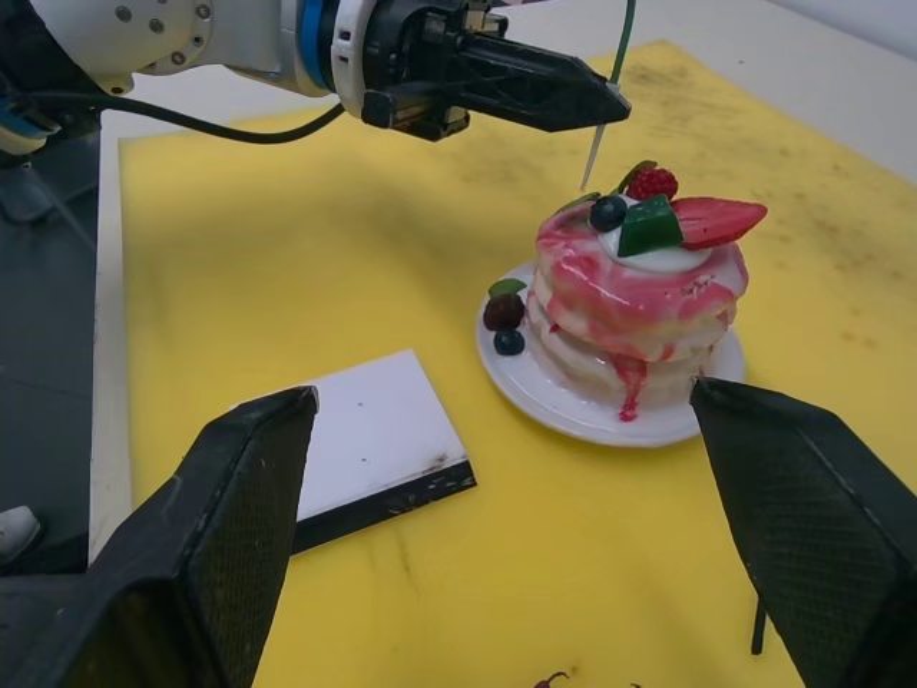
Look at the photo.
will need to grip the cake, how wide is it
3.2 in
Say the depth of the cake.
8.1 in
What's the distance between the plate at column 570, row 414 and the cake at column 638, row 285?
2.5 in
